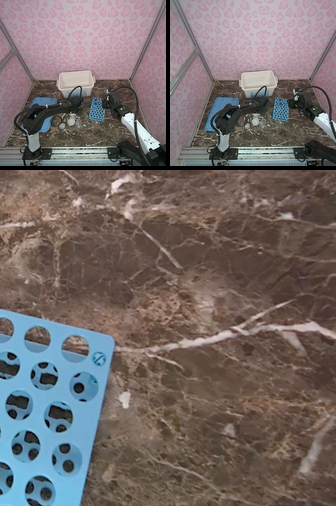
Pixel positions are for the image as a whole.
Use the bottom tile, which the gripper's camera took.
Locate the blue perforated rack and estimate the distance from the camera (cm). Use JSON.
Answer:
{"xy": [54, 402], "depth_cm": 22.9}

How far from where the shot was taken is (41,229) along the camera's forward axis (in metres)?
0.326

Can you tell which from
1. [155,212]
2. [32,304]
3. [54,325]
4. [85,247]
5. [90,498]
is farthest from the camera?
[155,212]

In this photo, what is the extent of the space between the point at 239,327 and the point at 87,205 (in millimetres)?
148

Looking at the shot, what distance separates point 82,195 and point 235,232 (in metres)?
0.123

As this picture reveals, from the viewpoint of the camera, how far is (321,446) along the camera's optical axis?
0.314 metres

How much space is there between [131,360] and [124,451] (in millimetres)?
61

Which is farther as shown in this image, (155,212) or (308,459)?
(155,212)

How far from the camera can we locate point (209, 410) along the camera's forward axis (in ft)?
1.003

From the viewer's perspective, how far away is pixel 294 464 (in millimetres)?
306

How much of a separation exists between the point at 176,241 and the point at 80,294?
86mm

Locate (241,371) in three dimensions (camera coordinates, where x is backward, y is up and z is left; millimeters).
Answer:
(-320, -21, -44)

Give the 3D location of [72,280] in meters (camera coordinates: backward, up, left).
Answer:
(-0.316, 0.043, 0.073)

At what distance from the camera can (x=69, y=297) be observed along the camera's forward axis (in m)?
0.312

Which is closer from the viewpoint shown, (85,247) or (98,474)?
(98,474)

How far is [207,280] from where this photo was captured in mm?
338

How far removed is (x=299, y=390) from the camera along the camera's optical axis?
32.3 centimetres

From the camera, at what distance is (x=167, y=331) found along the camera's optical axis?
0.318 m
